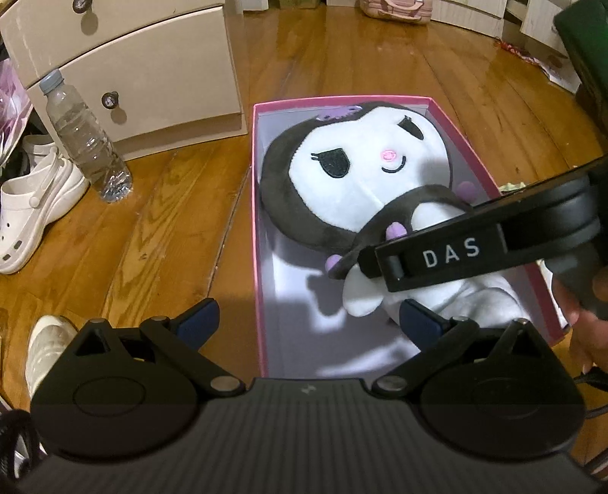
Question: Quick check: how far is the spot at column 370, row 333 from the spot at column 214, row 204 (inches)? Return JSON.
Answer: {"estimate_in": 9.2}

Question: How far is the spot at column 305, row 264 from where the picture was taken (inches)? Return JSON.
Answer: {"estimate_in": 11.2}

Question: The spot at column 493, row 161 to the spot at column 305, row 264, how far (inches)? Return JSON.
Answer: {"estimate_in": 13.7}

